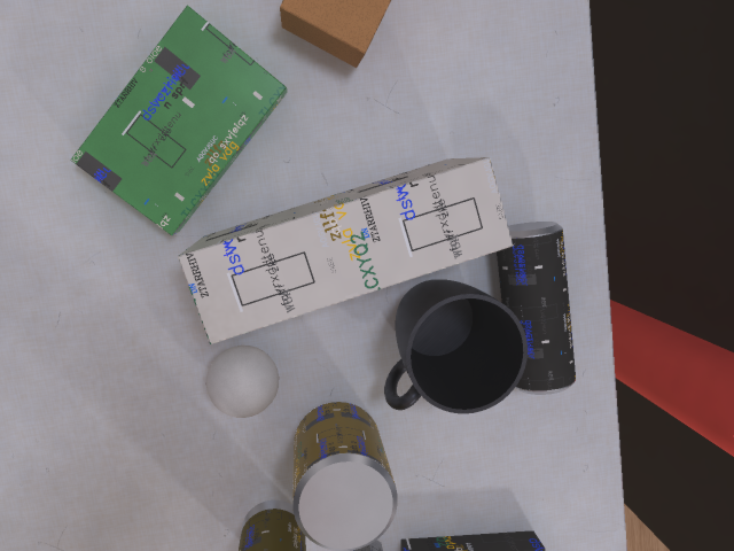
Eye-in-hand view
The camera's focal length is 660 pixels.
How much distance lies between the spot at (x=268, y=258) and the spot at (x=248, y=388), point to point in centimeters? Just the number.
12.7
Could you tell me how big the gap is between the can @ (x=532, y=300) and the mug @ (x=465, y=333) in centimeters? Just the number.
1.3
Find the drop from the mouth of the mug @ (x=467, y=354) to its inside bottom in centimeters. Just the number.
10.4
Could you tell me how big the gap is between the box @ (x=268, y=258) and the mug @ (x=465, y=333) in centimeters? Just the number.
2.3
